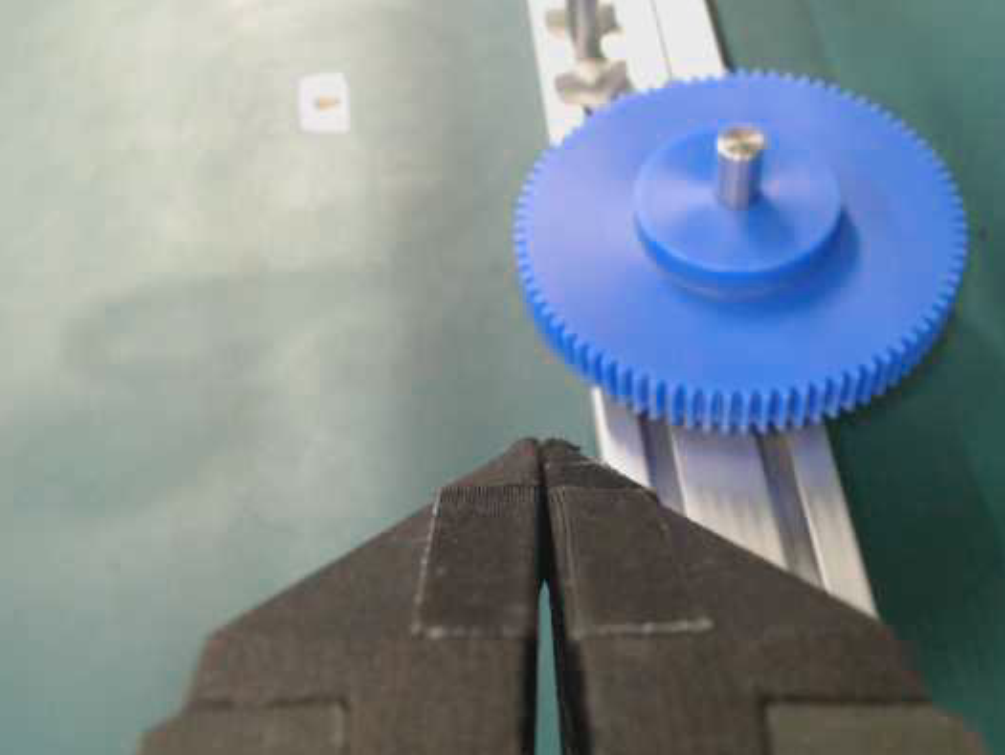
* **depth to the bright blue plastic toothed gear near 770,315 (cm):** 32.2
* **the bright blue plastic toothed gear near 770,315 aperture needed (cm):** 11.9
